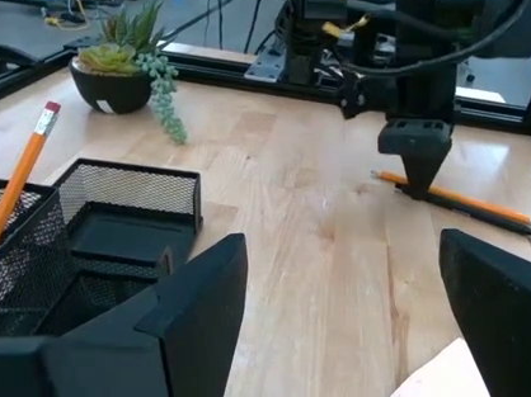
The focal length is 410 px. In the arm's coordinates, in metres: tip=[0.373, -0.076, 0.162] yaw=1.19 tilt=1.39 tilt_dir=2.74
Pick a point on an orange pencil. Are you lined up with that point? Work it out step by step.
Orange pencil: at (19, 188)
Where the gripper would land if lowered straight down: below the picture
Gap right in the picture ≈ -0.148 m
Gap up in the picture ≈ 0.093 m
Picture right, in the arm's axes = (cos(yaw), sin(yaw)) = (cos(1.19), sin(1.19)) = (0.372, 0.928)
Picture up, in the arm's axes = (-sin(yaw), cos(yaw)) = (-0.928, 0.372)
Move = gap right × picture right + gap up × picture up = -0.148 × (0.372, 0.928) + 0.093 × (-0.928, 0.372) = (-0.141, -0.103) m
Target = tip + move = (0.373, -0.076) + (-0.141, -0.103) = (0.232, -0.179) m
Distance to move = √((-0.141)² + (-0.103)²) = 0.175 m
Lined up (within 0.02 m)? 0.175 ≥ 0.02, so no
